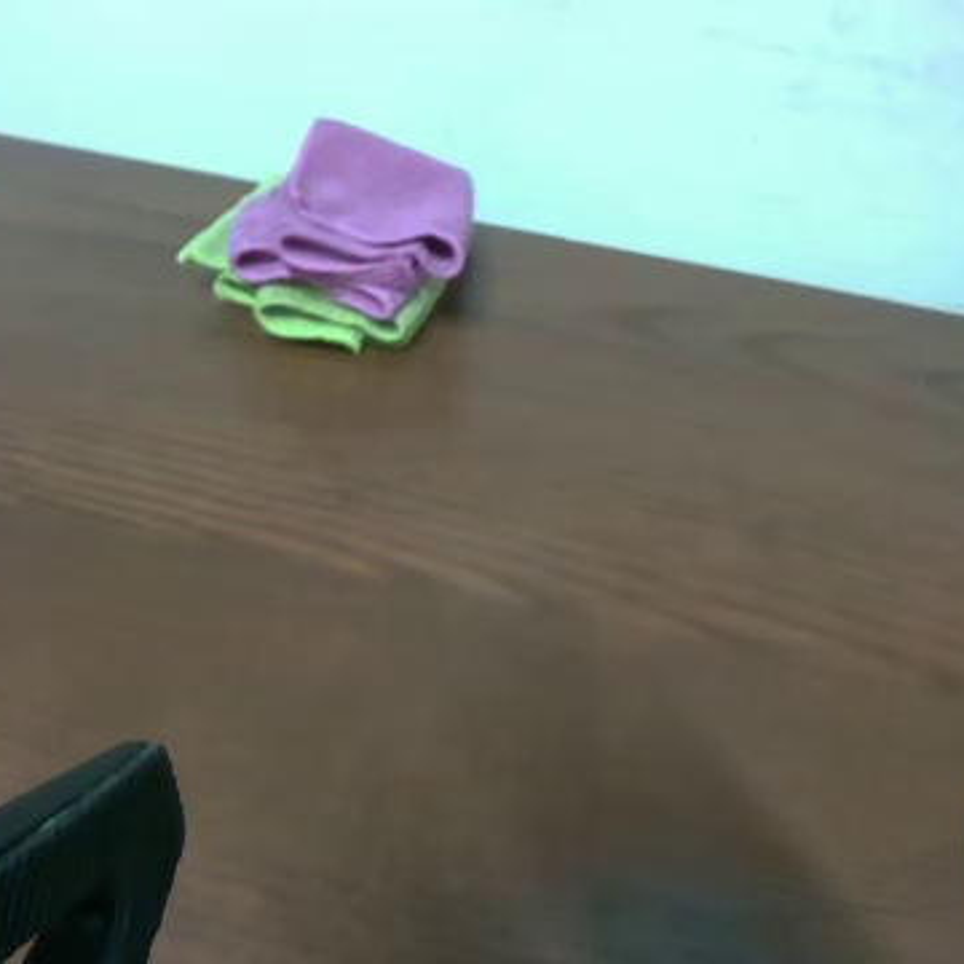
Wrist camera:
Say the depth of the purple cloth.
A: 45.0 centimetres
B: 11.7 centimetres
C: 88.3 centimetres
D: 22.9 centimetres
A

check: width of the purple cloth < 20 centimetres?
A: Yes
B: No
A

